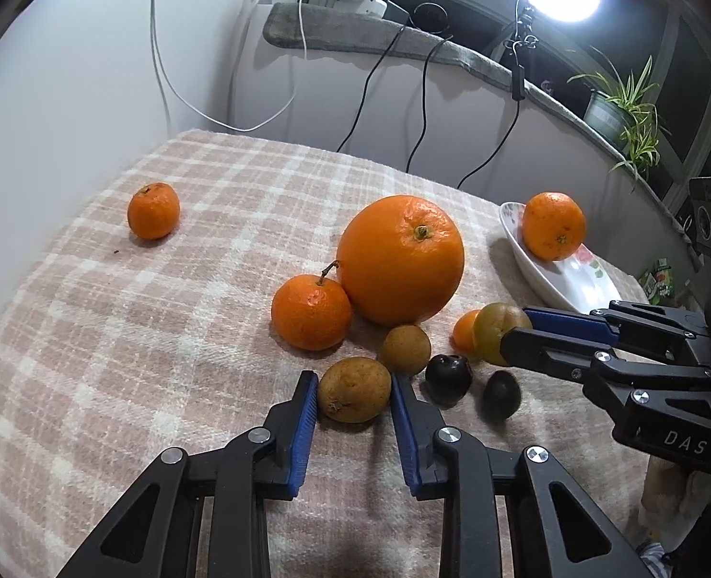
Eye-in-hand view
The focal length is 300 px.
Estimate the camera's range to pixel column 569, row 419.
14.4 cm

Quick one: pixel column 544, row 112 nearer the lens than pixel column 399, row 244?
no

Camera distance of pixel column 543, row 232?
24.1 cm

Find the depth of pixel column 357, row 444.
11.3 cm

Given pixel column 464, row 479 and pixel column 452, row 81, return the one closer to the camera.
pixel column 464, row 479

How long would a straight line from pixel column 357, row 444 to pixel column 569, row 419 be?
14.7 cm

